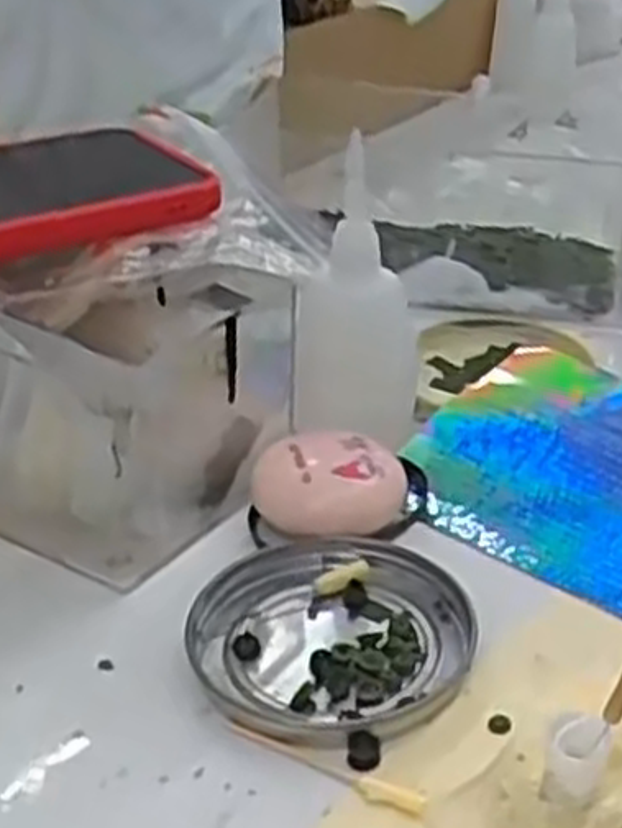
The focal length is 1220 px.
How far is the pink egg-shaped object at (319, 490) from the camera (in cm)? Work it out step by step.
Edge pixels: (249, 485), (408, 486)
True size ≈ 5.1 cm
Size in pixels = √((408 − 249)² + (486 − 485)²) = 159 px
Distance from the camera = focal length × true size ÷ size in pixels = 1220 × 5.1 ÷ 159 = 39.1 cm
